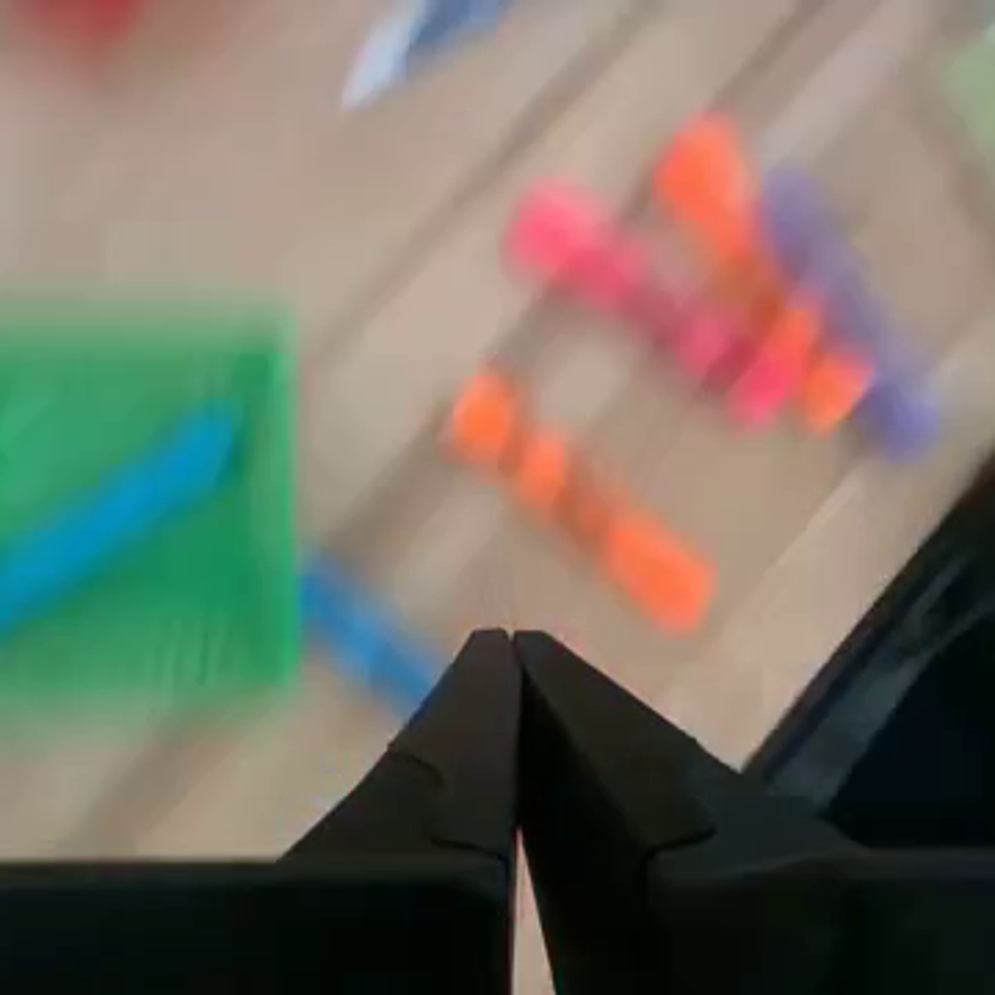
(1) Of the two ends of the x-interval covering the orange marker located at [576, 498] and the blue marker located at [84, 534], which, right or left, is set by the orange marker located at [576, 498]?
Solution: right
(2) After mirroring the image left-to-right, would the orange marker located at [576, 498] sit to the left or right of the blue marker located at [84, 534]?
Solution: left
